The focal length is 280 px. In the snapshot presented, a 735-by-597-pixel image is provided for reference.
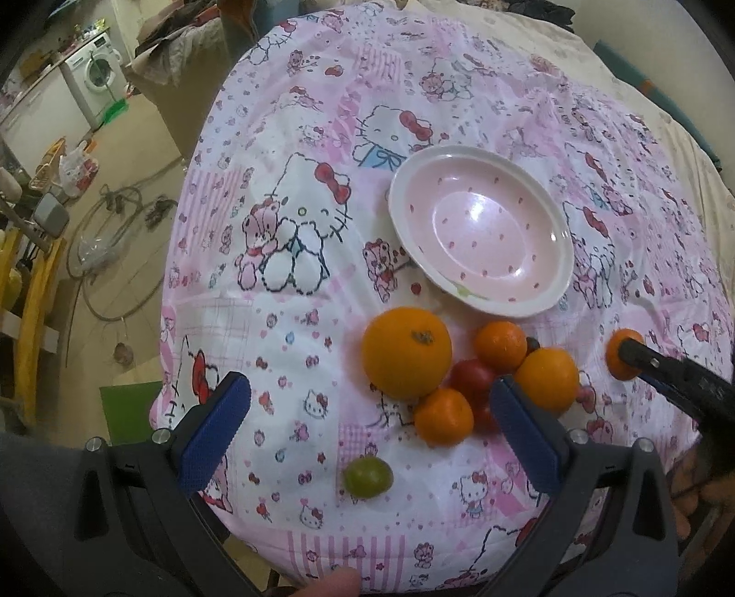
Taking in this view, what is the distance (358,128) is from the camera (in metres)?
0.291

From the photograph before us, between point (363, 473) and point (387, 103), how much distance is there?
0.410 meters

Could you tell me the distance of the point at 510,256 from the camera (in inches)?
10.19

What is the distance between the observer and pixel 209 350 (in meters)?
0.191

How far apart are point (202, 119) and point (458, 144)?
0.694m

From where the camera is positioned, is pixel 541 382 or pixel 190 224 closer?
pixel 541 382

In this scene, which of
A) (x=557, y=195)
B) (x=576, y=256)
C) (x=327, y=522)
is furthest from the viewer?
(x=557, y=195)

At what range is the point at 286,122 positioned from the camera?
10.39 inches

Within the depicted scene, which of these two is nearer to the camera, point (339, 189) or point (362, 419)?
point (362, 419)

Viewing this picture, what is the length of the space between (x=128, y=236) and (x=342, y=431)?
1141 mm

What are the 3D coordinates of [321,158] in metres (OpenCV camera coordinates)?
(-0.046, -0.132, 0.249)

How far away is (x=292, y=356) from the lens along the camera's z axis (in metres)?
0.186

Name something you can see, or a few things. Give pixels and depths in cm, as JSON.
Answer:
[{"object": "small green round fruit", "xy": [368, 476], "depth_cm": 14.9}, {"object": "pink cartoon-print bed cover", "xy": [294, 321], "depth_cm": 19.4}]

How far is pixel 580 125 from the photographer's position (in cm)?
34.2

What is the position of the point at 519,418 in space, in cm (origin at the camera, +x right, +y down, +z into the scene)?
(5.0, 4.1, 7.9)

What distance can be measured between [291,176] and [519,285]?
23.4 cm

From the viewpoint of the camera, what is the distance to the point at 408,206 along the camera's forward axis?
251 millimetres

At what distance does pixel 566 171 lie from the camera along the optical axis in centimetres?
30.6
